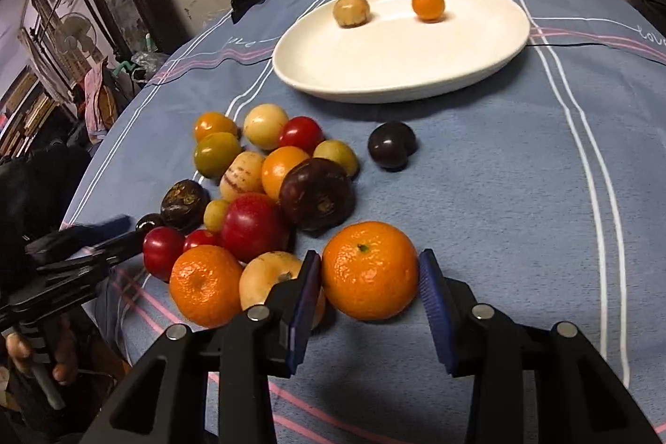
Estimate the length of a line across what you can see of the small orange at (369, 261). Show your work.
Actual size ≈ 4.2 cm
Edges: (369, 221), (369, 320)
Size in the image = 320 - 221 = 99 px
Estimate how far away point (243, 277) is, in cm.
12.6
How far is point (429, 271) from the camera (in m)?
0.100
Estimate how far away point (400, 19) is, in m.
0.303
